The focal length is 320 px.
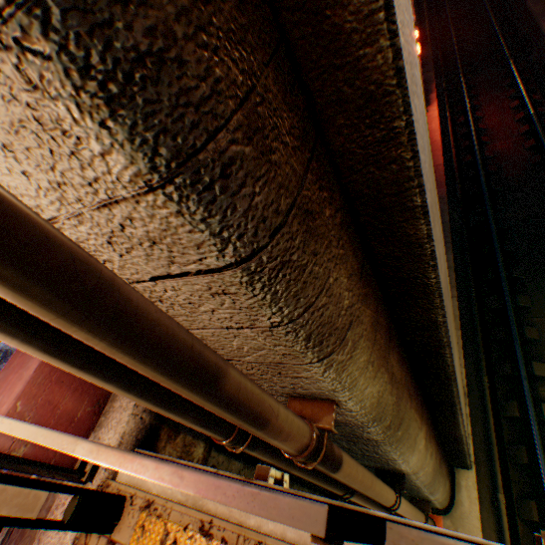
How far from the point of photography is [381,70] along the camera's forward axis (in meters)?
1.22

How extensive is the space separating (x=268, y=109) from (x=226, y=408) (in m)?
1.13

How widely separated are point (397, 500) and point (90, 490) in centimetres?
313

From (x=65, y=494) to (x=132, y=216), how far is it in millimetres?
2845

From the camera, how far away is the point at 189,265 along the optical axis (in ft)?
3.81

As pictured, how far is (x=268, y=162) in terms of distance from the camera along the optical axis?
41.5 inches

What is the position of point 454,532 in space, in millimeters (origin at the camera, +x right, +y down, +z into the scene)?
(926, 1321, 1598)

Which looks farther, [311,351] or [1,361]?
[1,361]

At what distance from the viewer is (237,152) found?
0.94 m

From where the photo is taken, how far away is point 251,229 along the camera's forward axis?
1.06 m

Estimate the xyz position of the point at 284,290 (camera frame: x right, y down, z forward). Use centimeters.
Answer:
(5, 7, 126)

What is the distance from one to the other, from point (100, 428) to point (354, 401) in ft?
7.61

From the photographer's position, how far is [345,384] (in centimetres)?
187

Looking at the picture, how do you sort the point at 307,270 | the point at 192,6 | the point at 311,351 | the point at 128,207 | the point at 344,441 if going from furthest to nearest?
the point at 344,441 > the point at 311,351 > the point at 307,270 > the point at 128,207 > the point at 192,6

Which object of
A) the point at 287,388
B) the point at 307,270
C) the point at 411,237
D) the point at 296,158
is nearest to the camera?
the point at 296,158

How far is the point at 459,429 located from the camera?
4.48 metres

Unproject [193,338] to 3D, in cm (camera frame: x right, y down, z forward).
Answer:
(-28, 24, 114)

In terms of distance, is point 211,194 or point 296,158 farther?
point 296,158

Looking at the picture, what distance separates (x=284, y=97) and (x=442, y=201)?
37.7 feet

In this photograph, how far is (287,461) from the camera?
2647 mm

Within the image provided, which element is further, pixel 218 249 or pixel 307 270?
pixel 307 270

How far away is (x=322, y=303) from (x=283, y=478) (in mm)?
2070

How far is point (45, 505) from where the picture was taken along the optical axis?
2.70 m
